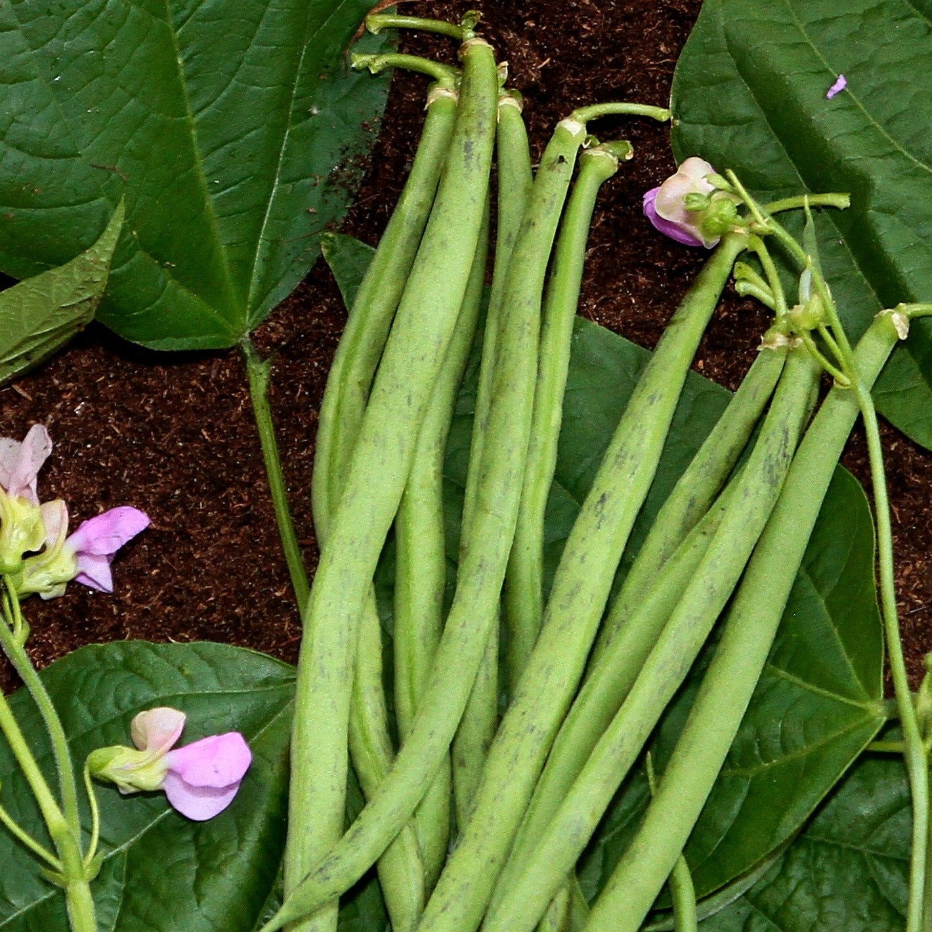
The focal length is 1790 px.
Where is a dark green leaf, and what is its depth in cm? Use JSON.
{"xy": [807, 644], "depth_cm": 28.0}
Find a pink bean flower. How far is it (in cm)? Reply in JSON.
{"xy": [173, 766], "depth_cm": 27.7}
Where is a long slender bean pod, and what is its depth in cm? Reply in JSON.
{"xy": [383, 476], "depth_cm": 27.5}
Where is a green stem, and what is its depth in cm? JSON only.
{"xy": [275, 466], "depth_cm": 30.2}
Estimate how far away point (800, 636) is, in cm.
28.1
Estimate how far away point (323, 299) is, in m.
0.312
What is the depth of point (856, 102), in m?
0.293
